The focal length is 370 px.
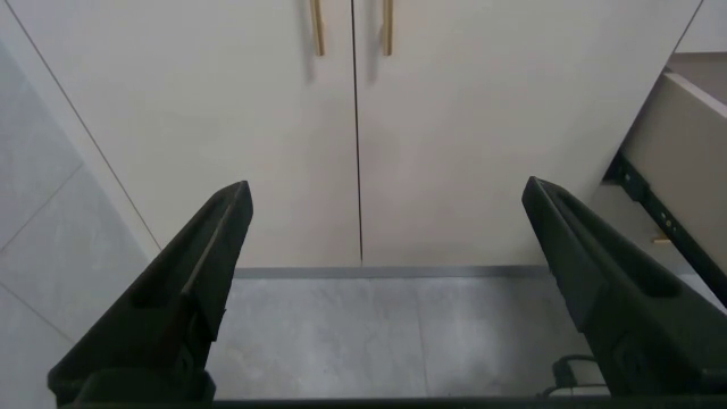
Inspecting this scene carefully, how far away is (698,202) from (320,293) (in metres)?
0.680

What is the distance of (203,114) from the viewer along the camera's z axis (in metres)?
0.513

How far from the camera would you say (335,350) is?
755mm

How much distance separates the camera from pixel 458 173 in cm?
60.1

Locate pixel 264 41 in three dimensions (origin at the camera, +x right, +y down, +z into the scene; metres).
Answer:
(-0.120, -0.207, 0.448)

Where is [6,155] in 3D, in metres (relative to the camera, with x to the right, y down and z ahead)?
(-0.430, -0.067, 0.439)

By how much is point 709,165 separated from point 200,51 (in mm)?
636

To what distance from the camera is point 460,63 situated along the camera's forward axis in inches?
18.61

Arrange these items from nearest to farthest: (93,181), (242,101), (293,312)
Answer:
1. (242,101)
2. (93,181)
3. (293,312)

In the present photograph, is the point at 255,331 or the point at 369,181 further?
the point at 255,331

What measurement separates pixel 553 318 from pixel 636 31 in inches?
22.67

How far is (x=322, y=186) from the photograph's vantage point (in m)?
0.618

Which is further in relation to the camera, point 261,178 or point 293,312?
point 293,312

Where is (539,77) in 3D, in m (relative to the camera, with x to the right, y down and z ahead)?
(0.237, -0.177, 0.488)

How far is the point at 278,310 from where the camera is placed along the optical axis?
32.28 inches

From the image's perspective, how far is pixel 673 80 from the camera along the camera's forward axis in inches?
19.05

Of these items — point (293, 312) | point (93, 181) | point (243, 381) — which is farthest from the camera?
point (293, 312)

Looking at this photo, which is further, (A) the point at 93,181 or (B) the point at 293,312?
(B) the point at 293,312

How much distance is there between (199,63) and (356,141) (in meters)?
0.233

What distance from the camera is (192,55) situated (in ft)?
1.496

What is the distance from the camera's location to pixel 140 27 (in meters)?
0.431

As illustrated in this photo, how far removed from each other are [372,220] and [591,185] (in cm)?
38.3

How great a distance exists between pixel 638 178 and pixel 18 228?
854 millimetres
